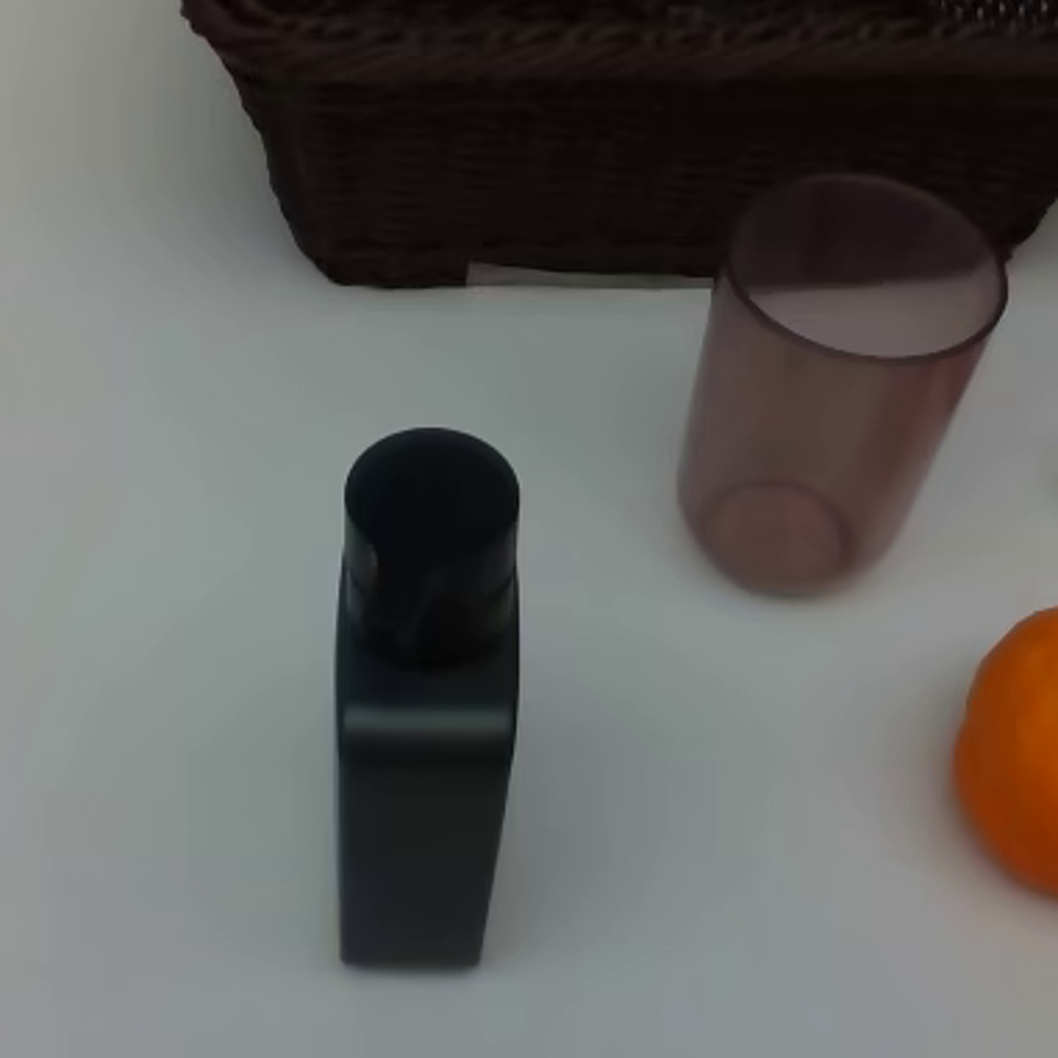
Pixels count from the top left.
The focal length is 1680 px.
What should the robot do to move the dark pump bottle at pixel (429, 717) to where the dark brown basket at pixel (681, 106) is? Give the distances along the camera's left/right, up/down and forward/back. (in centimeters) Right: 6.3 cm; up: 16.1 cm; forward: 17.2 cm
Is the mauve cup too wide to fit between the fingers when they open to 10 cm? No
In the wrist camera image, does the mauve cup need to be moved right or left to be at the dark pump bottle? Left
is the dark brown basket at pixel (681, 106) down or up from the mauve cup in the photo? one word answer Up
